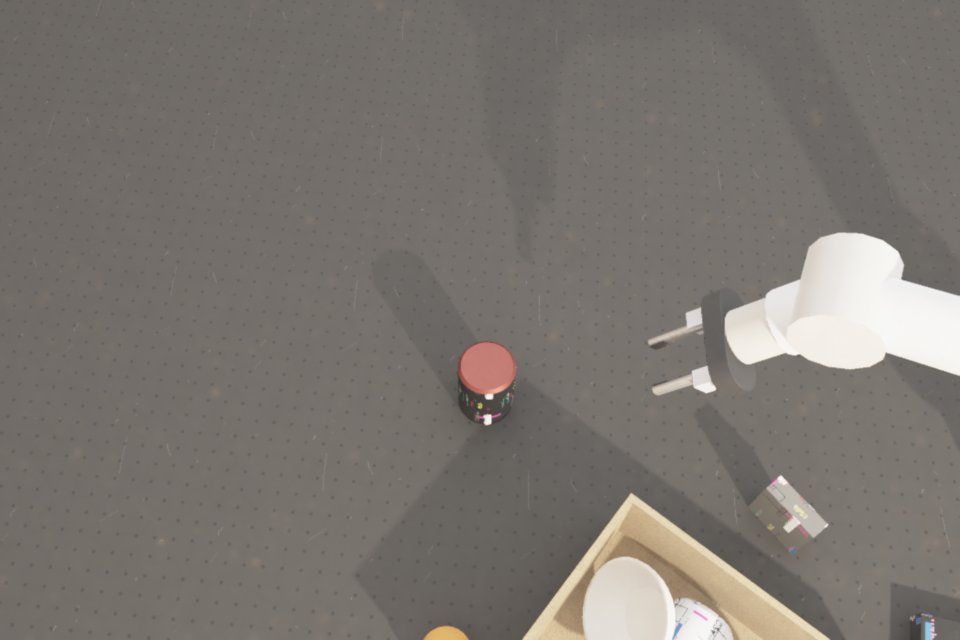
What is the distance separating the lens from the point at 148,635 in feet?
3.522

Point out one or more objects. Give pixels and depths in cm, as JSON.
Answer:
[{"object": "box", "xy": [787, 515], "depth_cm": 108.2}]

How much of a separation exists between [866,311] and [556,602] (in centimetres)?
44.5

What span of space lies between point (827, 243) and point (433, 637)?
2.017 feet

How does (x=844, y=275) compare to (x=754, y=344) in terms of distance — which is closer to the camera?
(x=844, y=275)

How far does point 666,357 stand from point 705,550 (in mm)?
323

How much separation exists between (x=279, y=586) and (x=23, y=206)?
28.44 inches

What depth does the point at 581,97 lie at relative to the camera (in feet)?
4.868

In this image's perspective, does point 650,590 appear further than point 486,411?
No

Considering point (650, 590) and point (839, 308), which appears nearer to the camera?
point (839, 308)

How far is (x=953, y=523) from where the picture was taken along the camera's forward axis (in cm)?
115.1

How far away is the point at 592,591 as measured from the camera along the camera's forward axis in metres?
1.055

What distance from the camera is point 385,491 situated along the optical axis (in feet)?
3.811

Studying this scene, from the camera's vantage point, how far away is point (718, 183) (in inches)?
55.26

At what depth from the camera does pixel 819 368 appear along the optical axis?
49.35 inches

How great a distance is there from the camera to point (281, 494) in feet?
3.799

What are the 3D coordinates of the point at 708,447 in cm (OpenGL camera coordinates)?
(30.5, -17.0, -119.6)

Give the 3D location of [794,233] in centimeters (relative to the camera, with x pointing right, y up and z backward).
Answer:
(47.8, 13.1, -136.1)
